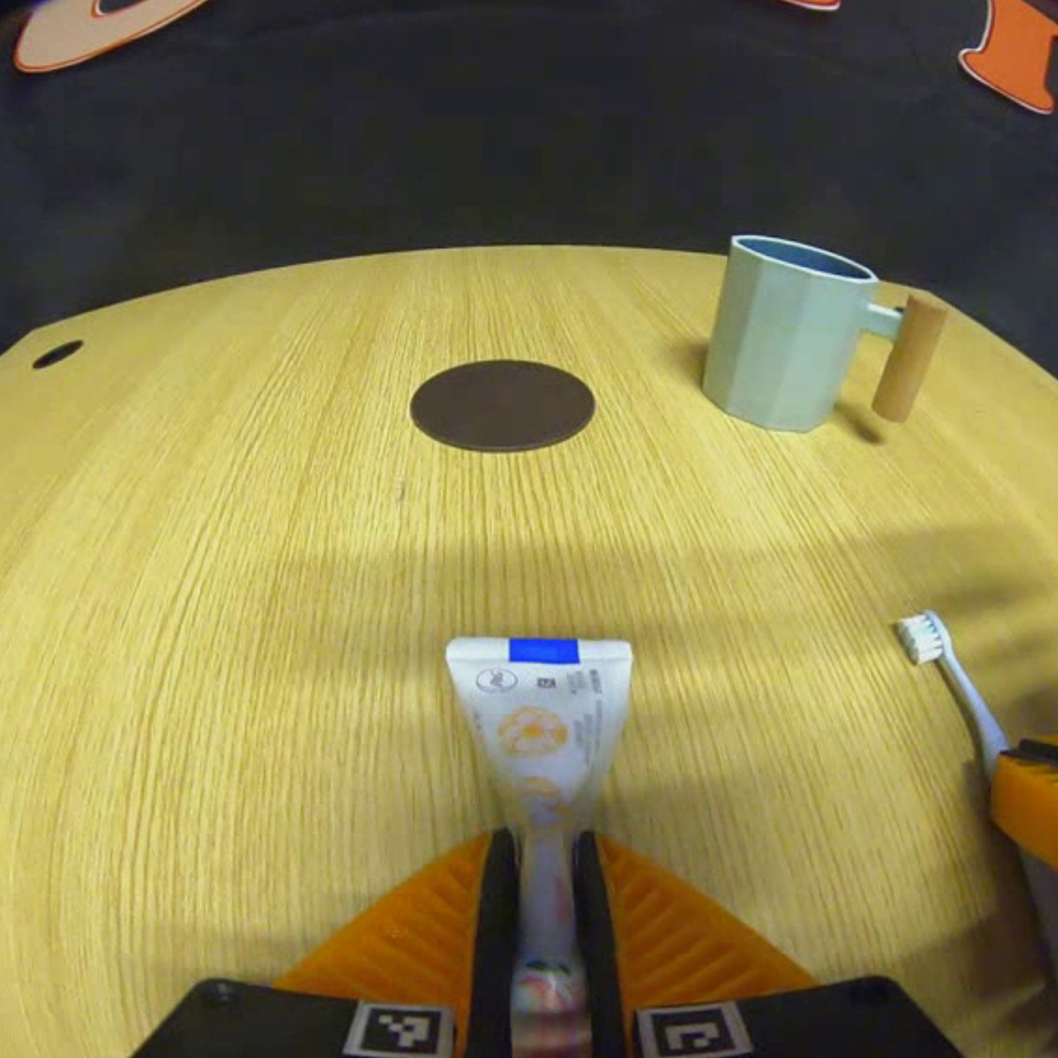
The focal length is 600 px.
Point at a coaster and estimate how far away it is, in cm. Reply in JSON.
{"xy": [501, 406], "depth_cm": 27.2}
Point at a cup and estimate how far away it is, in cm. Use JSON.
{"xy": [787, 329], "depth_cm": 22.1}
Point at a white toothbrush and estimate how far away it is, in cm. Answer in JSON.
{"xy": [969, 700], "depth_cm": 16.6}
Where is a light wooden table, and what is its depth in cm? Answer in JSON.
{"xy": [131, 617], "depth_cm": 18.7}
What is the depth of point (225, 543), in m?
0.214
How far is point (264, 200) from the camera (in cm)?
42.3
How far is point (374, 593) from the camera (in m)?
0.196
